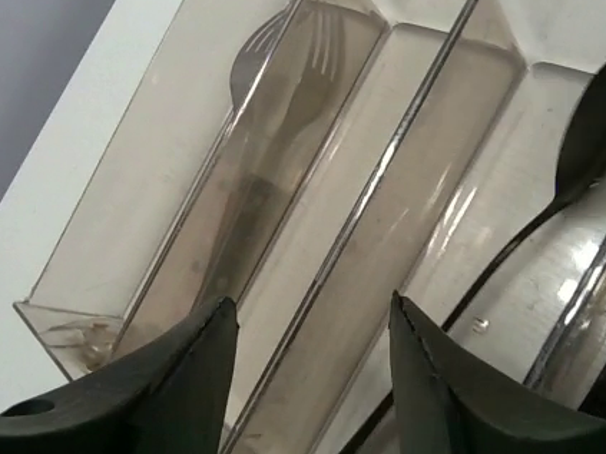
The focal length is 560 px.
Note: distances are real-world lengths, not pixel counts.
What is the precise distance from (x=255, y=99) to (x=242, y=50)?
0.066 metres

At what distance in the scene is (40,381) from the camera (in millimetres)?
379

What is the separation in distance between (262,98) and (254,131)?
0.018 metres

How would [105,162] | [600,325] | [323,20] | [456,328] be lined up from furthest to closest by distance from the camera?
[105,162] > [323,20] > [456,328] > [600,325]

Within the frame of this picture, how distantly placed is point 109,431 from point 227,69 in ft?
0.948

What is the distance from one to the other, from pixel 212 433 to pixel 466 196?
0.160m

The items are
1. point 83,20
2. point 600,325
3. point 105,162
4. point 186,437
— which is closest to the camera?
point 186,437

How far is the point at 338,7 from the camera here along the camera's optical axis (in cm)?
26.1

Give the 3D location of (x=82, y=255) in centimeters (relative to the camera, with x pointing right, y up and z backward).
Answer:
(-11.9, -1.6, -31.0)

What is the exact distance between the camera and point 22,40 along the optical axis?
1.518 ft

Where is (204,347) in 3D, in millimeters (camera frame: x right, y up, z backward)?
(-20, -24, -113)

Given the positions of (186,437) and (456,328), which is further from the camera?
(456,328)

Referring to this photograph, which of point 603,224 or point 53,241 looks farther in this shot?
point 53,241

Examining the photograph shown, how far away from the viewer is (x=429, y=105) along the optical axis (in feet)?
0.652

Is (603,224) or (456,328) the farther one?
(456,328)

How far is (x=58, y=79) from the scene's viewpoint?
491 millimetres

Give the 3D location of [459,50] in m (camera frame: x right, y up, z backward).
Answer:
(0.055, 0.062, -0.198)

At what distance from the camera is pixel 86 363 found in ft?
0.899

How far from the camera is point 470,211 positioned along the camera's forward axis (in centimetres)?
23.7

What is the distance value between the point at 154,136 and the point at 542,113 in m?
0.199

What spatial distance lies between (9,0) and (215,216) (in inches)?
11.10

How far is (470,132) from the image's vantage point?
0.236m

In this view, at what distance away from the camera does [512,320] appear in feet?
0.707
